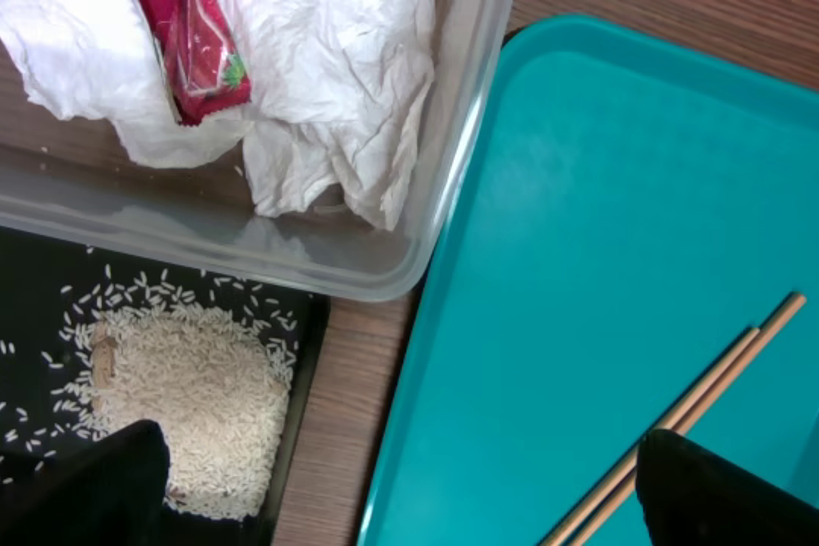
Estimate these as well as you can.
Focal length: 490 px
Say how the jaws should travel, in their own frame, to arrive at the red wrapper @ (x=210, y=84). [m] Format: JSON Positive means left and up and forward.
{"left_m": 0.087, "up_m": 0.052, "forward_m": 0.163}
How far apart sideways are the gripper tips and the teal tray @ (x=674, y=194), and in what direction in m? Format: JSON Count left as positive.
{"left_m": -0.158}
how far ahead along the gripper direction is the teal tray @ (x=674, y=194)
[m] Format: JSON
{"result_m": 0.209}
